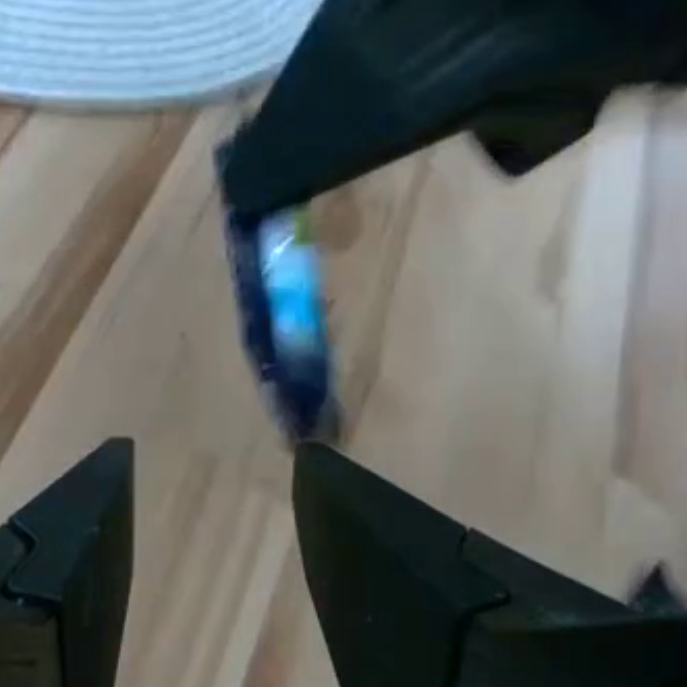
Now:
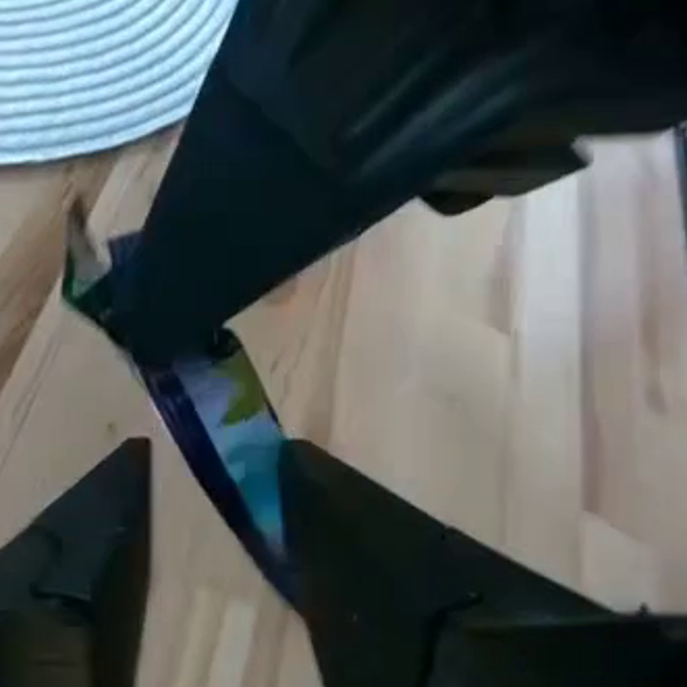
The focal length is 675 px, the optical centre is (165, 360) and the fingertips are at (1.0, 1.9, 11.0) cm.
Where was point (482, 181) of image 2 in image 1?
[518, 129]
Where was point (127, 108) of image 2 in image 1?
[215, 57]
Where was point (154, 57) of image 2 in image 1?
[240, 13]
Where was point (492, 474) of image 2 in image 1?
[527, 434]
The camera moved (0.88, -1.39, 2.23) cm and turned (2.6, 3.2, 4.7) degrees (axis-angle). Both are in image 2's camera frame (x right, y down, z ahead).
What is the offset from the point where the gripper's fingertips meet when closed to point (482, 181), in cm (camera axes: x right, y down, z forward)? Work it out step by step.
Match in image 1: (518, 129)
Lens distortion: small
Corrected for the turn = (518, 129) rotated by (-2.6, -3.2, -4.7) degrees = (449, 143)
Disparity in y = 143 − 181 = -38 px
Pixels from centre = 143 − 360 = -217 px
Depth = (focal length × move down − pixels from centre × move ahead) ÷ disparity = (675 × (-1.39) − (-217) × 2.23) ÷ (-38) = (-938.25 − (-483.91)) ÷ (-38) = -454.34 ÷ (-38) = 12.0 cm
Right of the camera = (x − centre x) × depth ÷ focal length = (482 − 165) × 12.0 ÷ 675 = 5.6 cm
Down from the camera = (y − centre y) × depth ÷ focal length = (181 − 360) × 12.0 ÷ 675 = -3.2 cm
Offset = (right, down, depth) − fingertips = (5.6, -3.2, 12.0) − (1.0, 1.9, 11.0) = (4.6, -5.1, 1.0) cm
Would closing now pinch that exact spot? no
